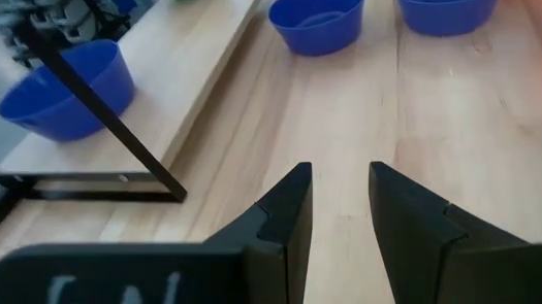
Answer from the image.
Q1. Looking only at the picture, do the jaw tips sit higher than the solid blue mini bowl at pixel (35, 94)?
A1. no

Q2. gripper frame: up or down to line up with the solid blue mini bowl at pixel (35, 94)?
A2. down

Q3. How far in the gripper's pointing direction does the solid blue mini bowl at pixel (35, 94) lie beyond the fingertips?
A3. around 238 mm

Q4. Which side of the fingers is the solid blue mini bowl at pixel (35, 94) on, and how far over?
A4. 301 mm left

